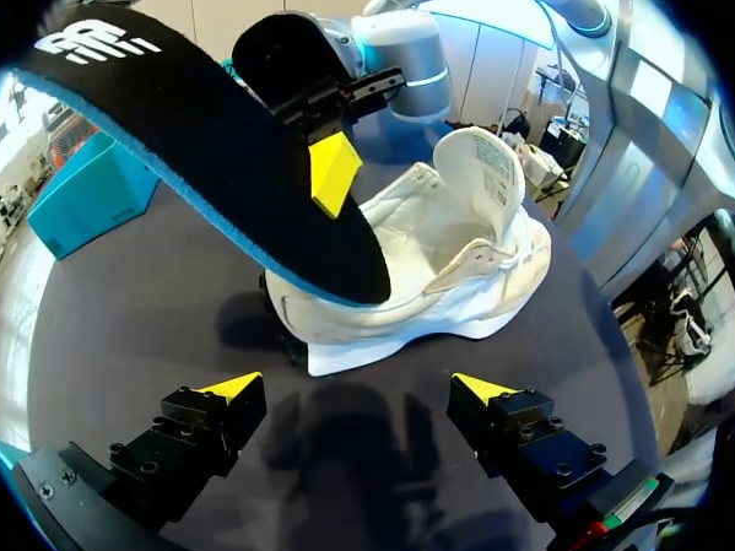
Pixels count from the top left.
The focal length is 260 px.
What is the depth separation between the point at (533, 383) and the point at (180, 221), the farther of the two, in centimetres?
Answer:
10 centimeters.
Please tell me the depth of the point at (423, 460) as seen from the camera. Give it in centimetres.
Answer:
16 centimeters.
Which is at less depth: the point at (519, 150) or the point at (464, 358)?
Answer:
The point at (464, 358).
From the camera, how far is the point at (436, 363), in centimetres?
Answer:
21 centimeters.
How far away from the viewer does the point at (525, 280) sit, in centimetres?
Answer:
20 centimeters.
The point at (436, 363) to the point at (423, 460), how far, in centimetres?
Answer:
9 centimeters.
